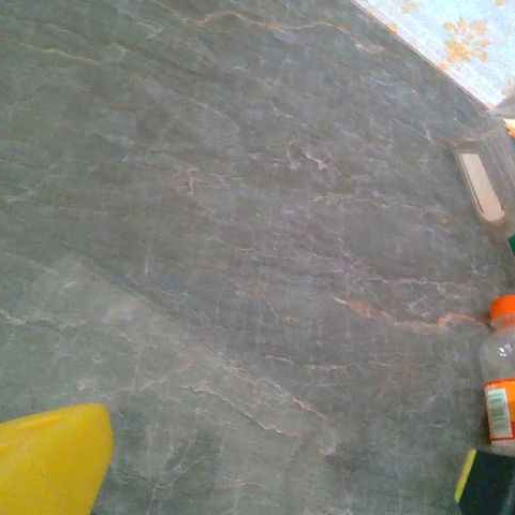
<question>From the tips of the fingers, how far forward along the approach axis is the bottle at (511, 185), in millimeters? Number only.</question>
<answer>296</answer>
<question>lateral offset of the bottle at (511, 185) from the gripper fingers, in millimeters?</question>
<answer>right by 171</answer>
